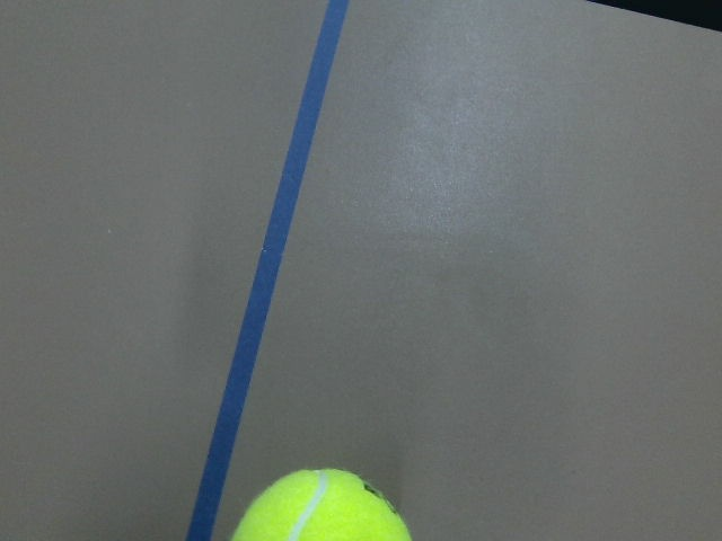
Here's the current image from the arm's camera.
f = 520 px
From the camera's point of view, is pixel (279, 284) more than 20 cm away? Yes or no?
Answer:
yes
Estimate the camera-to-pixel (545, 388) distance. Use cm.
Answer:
24.2 cm
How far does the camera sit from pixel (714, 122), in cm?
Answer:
26.9 cm
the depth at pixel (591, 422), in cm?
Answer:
24.0 cm
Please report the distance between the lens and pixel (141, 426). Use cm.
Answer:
23.2 cm
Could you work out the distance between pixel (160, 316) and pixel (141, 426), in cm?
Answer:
5.0 cm
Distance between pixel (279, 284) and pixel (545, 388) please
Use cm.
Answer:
13.3 cm
